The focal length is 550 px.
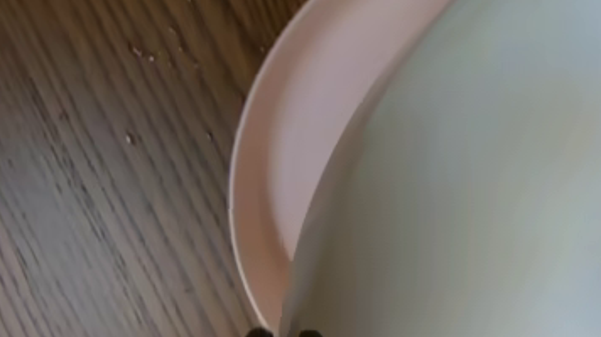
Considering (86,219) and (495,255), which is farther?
(86,219)

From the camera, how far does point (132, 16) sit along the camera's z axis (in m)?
0.190

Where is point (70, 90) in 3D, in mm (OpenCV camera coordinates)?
(-84, -29, 196)

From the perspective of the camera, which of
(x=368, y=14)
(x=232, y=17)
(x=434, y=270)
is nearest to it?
(x=434, y=270)

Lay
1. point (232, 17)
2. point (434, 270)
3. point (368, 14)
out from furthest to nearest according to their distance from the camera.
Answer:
point (232, 17), point (368, 14), point (434, 270)

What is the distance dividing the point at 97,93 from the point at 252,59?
5.8cm

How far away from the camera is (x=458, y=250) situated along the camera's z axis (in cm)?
11.2

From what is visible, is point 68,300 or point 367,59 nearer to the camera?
point 367,59

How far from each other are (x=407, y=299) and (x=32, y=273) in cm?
16.2

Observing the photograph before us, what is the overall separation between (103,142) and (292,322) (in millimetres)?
127

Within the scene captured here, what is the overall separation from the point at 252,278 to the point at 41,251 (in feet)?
0.287

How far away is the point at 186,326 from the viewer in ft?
0.702

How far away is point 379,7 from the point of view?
6.38 inches

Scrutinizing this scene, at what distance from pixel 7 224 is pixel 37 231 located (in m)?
0.012

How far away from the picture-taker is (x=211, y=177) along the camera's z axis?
7.90 inches

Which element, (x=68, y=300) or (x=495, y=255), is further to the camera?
(x=68, y=300)

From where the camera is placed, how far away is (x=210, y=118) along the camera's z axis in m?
0.196

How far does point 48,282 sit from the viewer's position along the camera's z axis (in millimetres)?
212

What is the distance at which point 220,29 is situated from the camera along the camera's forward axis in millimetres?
190

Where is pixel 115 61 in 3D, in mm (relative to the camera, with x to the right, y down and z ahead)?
(-66, -38, 193)

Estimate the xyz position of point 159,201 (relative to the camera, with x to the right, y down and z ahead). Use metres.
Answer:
(-0.053, 0.012, 0.204)

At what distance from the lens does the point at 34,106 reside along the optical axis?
19.8cm
